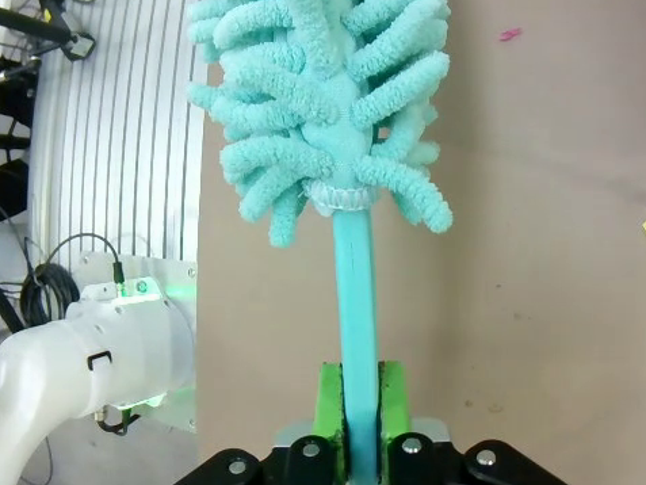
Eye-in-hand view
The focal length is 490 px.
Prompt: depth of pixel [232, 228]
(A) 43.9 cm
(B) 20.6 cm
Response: A

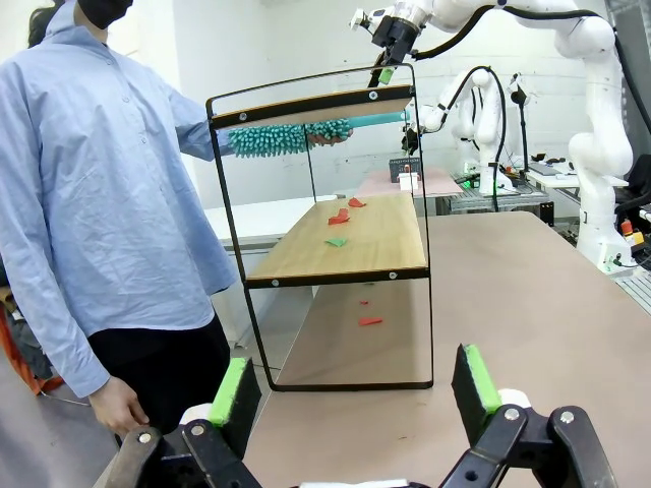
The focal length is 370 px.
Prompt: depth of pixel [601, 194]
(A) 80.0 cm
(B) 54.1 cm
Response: A

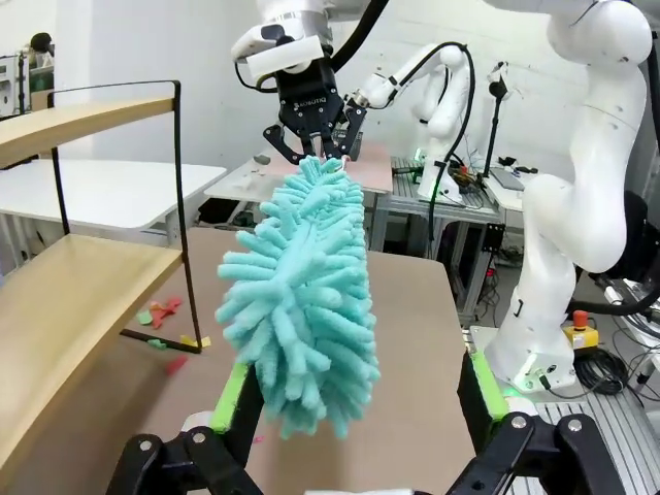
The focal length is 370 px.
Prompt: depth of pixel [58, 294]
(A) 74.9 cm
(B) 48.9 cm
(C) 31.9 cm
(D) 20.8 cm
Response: C

